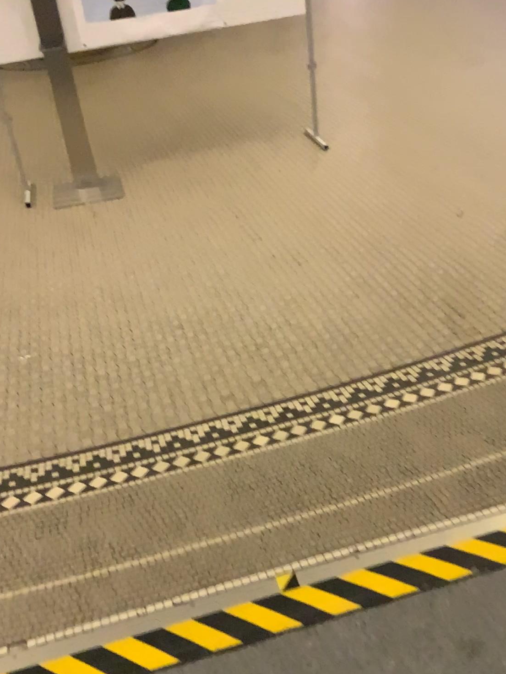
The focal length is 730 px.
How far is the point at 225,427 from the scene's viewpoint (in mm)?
2295

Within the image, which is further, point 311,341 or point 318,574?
point 311,341

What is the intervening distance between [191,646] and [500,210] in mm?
2660

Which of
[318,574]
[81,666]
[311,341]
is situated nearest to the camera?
[81,666]

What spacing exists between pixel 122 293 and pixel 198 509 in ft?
4.71

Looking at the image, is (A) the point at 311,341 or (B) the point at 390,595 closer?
(B) the point at 390,595

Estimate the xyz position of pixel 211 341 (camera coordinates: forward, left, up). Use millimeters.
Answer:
(2747, 156, -16)

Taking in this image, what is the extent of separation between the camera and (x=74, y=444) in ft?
7.55

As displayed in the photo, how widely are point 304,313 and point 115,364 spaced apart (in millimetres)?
756

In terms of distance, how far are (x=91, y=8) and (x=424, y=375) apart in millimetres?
2861

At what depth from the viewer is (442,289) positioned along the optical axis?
2907 millimetres

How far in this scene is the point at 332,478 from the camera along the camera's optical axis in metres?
2.04

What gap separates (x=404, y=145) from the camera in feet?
14.8

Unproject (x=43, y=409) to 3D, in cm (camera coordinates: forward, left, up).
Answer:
(248, 72, -25)

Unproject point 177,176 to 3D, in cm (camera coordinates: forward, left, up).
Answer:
(455, 47, 100)

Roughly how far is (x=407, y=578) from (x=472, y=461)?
1.53 feet

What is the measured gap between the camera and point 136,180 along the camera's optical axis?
4.57 meters

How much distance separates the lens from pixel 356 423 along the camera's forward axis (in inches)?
88.2

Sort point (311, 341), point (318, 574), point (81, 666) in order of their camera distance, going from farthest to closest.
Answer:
point (311, 341) → point (318, 574) → point (81, 666)

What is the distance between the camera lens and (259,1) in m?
4.22

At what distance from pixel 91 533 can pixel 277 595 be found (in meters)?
0.55

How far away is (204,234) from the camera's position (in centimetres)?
366
